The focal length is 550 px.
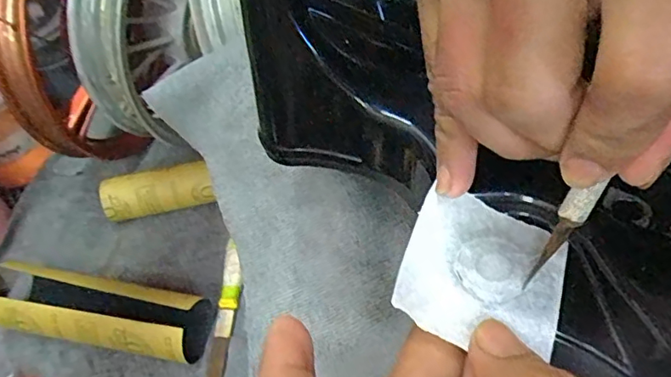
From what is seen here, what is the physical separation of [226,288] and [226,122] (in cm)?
44.0

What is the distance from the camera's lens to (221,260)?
2.540ft

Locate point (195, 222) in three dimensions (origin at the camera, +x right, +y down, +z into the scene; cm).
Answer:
(-20.9, 5.0, 81.4)

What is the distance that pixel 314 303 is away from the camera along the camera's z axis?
286 millimetres

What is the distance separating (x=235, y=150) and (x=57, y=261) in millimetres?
600

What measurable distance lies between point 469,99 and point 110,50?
2.051 ft

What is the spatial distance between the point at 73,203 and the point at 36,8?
12.06 inches

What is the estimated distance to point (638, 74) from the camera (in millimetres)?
113

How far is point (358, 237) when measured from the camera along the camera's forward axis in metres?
0.28

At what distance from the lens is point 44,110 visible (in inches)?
28.16

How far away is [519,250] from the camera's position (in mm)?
178

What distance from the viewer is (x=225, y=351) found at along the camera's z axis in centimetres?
68.7

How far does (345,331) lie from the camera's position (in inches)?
10.63

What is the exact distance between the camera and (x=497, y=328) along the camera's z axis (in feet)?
0.51

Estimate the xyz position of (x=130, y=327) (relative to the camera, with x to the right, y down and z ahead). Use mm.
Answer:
(-240, 163, 641)

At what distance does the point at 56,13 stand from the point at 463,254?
2.944 feet

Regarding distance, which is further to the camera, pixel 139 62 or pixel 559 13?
pixel 139 62

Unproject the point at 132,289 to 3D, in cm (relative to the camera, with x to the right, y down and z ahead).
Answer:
(-25.3, 12.6, 68.0)

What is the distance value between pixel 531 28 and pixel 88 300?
65.6cm

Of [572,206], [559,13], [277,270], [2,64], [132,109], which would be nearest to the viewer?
[559,13]

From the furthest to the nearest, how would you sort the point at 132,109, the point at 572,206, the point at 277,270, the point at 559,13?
the point at 132,109 → the point at 277,270 → the point at 572,206 → the point at 559,13

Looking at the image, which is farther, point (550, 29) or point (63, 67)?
point (63, 67)

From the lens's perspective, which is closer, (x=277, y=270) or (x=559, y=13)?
(x=559, y=13)
